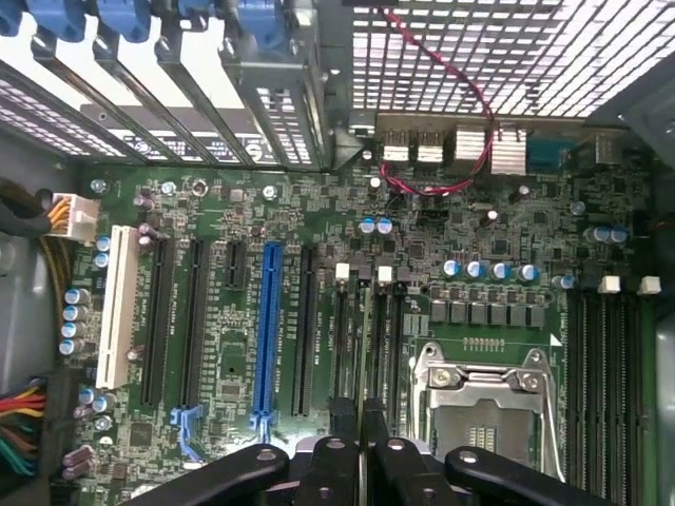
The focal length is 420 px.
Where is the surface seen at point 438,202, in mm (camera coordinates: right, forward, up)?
(57, 232, 31)

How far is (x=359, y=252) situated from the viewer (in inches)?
9.15

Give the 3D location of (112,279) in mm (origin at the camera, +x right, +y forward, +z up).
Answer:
(-120, 221, -12)

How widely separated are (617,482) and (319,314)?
179 millimetres

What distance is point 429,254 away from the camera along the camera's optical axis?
23.1 centimetres

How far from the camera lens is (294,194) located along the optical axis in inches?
9.34

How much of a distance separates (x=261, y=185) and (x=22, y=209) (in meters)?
0.12

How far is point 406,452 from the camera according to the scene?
99 mm

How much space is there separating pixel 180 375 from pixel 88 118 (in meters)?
0.14

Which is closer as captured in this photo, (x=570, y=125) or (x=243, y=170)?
(x=570, y=125)

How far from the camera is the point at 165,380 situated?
0.749 ft

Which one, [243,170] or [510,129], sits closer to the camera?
[510,129]

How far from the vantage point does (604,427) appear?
8.54 inches

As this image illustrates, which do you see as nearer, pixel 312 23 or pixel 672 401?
pixel 312 23

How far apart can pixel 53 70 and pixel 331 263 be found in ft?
0.48

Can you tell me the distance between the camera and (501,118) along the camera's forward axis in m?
0.20

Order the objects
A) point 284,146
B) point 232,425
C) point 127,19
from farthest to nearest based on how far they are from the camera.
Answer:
1. point 232,425
2. point 284,146
3. point 127,19

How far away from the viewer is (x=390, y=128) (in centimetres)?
21.6

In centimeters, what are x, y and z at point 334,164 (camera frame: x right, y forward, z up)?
(-0.1, 23.9, 5.3)

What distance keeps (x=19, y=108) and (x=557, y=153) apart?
0.26 m

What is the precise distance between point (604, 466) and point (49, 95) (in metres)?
0.31

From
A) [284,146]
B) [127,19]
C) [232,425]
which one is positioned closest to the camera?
[127,19]

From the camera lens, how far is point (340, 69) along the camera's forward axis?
0.542 ft
